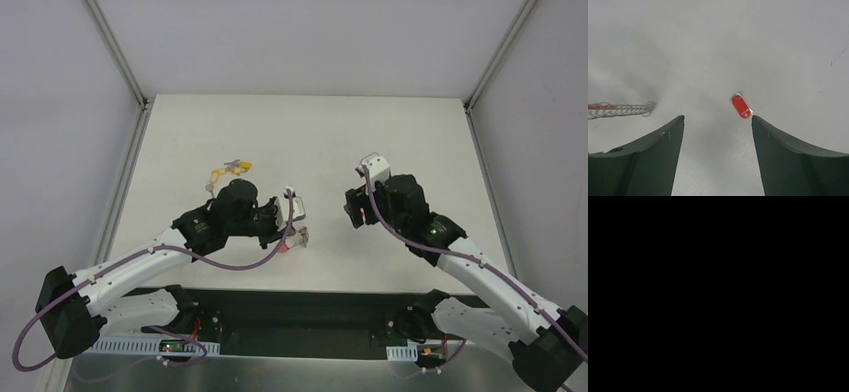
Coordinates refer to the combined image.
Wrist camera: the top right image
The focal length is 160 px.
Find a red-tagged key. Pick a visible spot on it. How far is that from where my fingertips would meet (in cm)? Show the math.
Where the fingertips would meet: pixel (717, 118), depth ≈ 14.9 cm
Red-tagged key: pixel (741, 106), depth ≈ 31.2 cm
Ahead = object depth − fingertip depth = 31.2 − 14.9 = 16.3 cm
Right of the fingertips ≈ 4.5 cm
Down from the fingertips ≈ -0.5 cm
Distance = √(ahead² + right² + down²) = √(16.3² + 4.5² + (-0.5)²) = 16.9 cm
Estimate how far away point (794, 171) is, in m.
0.065
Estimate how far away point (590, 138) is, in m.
0.302
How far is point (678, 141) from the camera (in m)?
0.127
